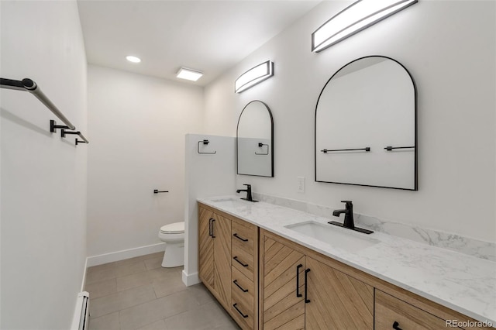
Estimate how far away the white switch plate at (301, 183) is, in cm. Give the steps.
Edges: (301, 176), (301, 192)
Real size: about 14.4 cm
Size in pixels = 192 - 176 = 16 px
Focal length: about 230 px
Depth = focal length * real size / size in pixels = 230 * 14.4 / 16 = 207.0 cm
